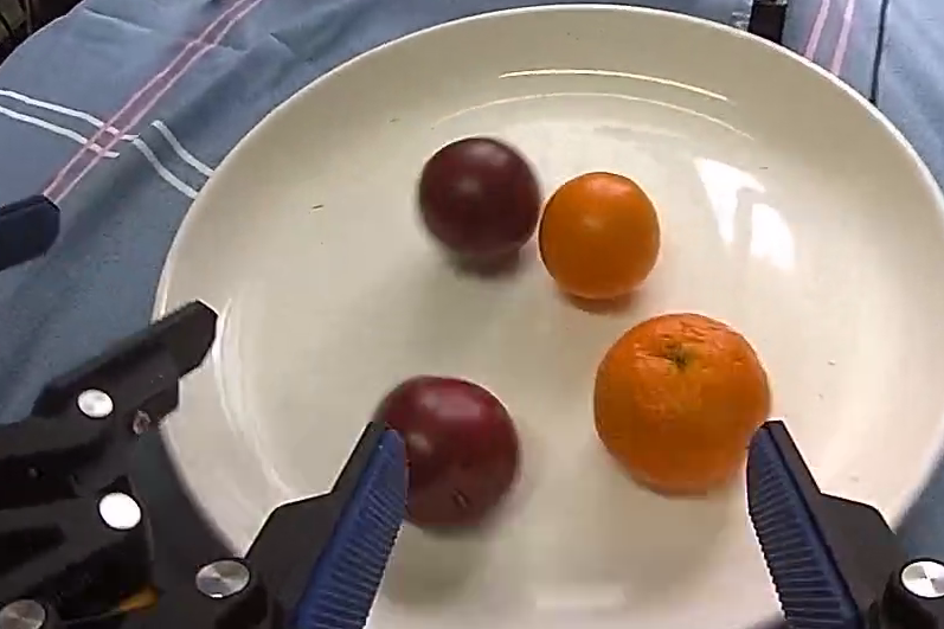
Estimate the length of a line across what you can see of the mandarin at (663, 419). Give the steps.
Physical span ≈ 4.4 cm
Endpoints: (620, 463), (744, 339)
Apparent span = √((744 − 620)² + (463 − 339)²) = 175 px
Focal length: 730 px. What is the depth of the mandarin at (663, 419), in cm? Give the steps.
Distance from the camera = focal length × physical span / apparent span = 730 × 4.4 / 175 = 18.4 cm
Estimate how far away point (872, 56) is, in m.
0.328
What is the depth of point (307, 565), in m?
0.079
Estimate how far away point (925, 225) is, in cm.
21.4
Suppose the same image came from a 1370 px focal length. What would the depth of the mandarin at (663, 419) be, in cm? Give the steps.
Distance from the camera = focal length × physical span / apparent span = 1370 × 4.4 / 175 = 34.4 cm
